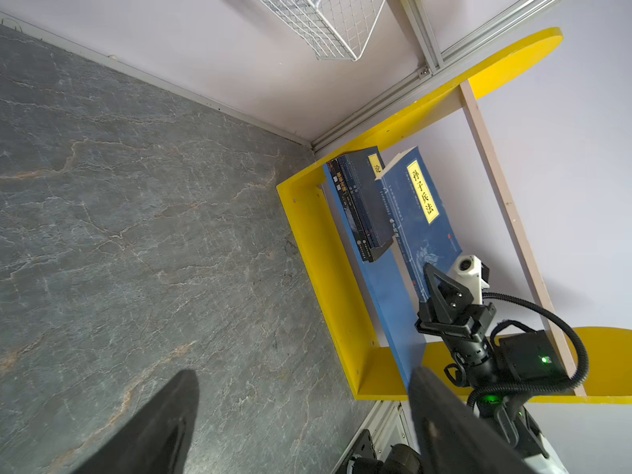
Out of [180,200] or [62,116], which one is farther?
[180,200]

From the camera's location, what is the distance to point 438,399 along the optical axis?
79 mm

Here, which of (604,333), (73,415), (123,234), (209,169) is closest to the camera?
(73,415)

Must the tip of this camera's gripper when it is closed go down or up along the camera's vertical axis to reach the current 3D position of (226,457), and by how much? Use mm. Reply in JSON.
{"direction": "down", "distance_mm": 233}

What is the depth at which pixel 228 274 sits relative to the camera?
1.479ft

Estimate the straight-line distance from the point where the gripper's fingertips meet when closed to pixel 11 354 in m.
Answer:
0.311

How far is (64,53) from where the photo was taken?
336mm

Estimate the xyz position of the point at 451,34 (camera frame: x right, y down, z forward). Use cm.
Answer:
(30.5, -43.0, 62.2)

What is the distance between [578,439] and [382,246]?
635 millimetres

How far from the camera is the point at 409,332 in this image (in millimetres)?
655

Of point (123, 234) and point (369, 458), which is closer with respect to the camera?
point (123, 234)

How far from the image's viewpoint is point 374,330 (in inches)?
31.80

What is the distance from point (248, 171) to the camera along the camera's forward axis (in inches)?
22.53

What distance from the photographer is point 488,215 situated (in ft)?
2.188

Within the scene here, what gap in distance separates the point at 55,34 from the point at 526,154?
889mm

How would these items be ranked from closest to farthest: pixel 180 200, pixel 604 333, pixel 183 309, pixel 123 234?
pixel 123 234 → pixel 183 309 → pixel 180 200 → pixel 604 333

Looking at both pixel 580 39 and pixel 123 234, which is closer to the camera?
pixel 123 234

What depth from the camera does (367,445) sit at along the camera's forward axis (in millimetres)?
619

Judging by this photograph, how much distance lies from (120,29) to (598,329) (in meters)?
0.964

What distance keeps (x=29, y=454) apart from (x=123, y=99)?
0.413 meters

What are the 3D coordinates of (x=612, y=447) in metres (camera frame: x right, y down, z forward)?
(0.650, 0.434, 0.636)

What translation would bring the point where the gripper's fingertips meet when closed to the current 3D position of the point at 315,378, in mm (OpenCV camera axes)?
(3, 221, 457)

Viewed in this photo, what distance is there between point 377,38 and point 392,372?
71.5cm

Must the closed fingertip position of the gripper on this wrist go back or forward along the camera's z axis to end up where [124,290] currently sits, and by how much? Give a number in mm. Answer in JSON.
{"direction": "forward", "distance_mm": 223}

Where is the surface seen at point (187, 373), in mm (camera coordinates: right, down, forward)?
(-45, 44, 90)

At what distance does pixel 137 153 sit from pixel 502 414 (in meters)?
0.632

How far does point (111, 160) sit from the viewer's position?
34.8 centimetres
